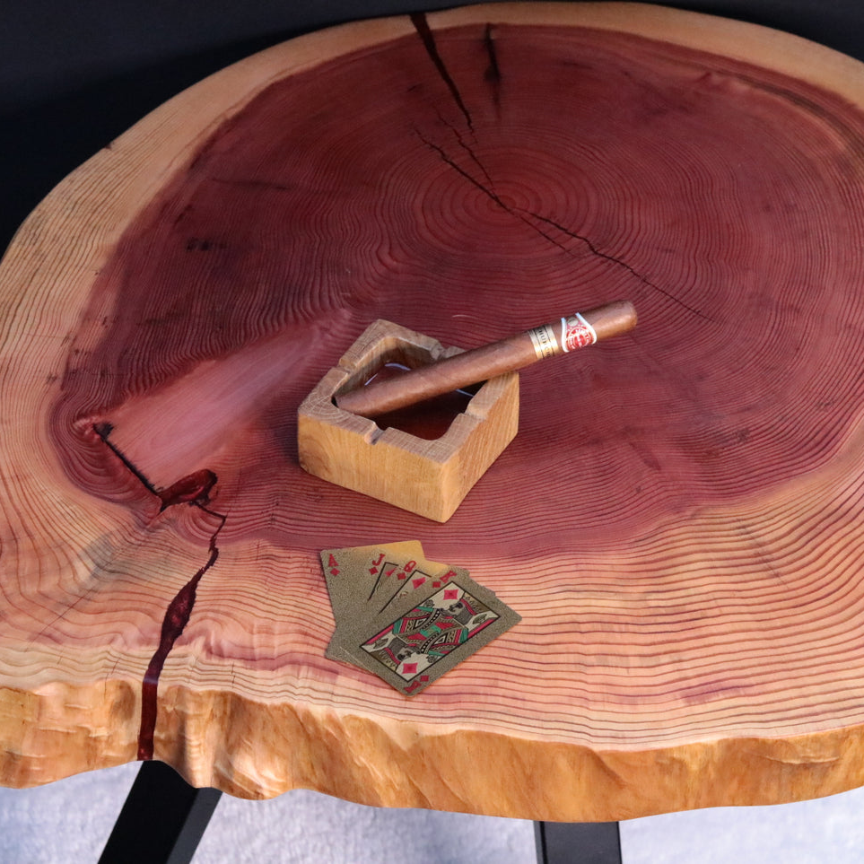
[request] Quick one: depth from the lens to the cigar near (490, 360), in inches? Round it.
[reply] 43 in, roughly.
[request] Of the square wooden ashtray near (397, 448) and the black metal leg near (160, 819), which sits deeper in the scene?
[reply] The black metal leg is further.
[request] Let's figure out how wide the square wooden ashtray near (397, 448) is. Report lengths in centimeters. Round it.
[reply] The square wooden ashtray near (397, 448): about 10 cm.
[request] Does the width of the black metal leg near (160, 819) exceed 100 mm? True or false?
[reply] False.
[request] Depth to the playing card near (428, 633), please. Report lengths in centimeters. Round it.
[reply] Roughly 102 cm.
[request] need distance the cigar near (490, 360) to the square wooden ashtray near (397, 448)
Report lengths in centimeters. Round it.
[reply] Roughly 8 cm.
